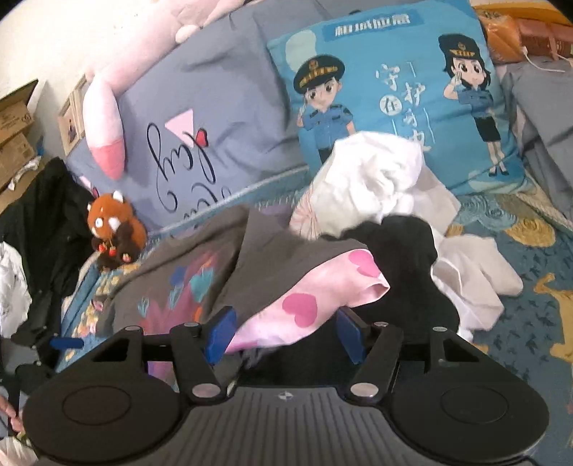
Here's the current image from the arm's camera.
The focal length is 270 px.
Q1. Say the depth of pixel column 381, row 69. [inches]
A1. 13.5 inches

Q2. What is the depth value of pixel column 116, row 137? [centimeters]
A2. 61.5 centimeters

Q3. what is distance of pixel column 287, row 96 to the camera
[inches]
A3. 20.1 inches

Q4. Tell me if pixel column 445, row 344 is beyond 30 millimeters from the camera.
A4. yes

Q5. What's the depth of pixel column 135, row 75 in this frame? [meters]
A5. 0.598 meters

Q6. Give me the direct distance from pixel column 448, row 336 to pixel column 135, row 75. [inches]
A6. 34.8 inches

